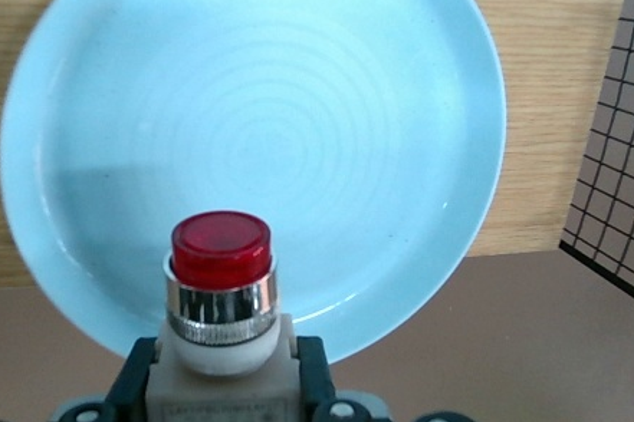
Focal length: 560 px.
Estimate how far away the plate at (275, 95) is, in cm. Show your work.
Real size ≈ 19.5 cm
Edges: (1, 117), (506, 134)
Apparent size = √((506 − 1)² + (134 − 117)²) = 505 px
Distance = focal length × real size / apparent size = 560 × 19.5 / 505 = 21.6 cm
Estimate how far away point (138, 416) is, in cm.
13.0
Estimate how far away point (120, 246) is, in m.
0.214
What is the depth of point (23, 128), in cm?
18.4
